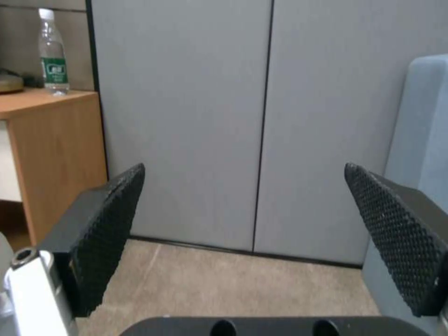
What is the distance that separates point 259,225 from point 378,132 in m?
0.418

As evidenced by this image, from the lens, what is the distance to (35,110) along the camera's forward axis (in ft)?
1.728

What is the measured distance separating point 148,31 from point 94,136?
1.058ft

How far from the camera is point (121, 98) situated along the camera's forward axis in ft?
2.416

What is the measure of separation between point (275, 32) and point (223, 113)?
0.220 meters

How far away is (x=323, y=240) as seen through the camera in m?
0.779

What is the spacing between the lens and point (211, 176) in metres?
0.774

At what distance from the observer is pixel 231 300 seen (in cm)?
64.7

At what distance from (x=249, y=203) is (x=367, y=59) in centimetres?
45.7

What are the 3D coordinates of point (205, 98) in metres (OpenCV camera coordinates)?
(-0.057, -0.156, 0.688)

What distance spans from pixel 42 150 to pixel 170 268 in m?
0.429

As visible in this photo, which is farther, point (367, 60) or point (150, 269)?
point (150, 269)

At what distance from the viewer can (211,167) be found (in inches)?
30.00

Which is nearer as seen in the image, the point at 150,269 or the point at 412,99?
the point at 412,99

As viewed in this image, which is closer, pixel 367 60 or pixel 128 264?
pixel 367 60

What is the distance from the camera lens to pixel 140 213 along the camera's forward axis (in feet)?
2.893

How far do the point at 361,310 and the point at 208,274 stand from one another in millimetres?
456

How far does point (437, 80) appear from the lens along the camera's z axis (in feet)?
1.479

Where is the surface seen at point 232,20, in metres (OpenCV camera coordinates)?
(0.022, -0.295, 0.604)

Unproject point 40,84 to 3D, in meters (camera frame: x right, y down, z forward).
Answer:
(-0.625, -0.215, 0.769)

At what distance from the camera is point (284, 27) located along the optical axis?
58.5 centimetres
